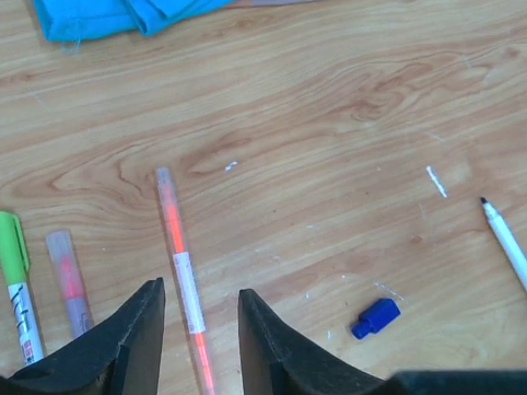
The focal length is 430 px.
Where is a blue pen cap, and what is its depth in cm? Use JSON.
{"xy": [383, 312], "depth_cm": 27.6}
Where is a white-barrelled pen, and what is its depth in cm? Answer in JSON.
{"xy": [518, 260], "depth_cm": 30.8}
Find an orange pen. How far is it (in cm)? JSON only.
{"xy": [166, 192], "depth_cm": 26.0}
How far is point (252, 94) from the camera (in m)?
0.29
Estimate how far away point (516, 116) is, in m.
0.33
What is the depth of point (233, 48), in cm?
28.7
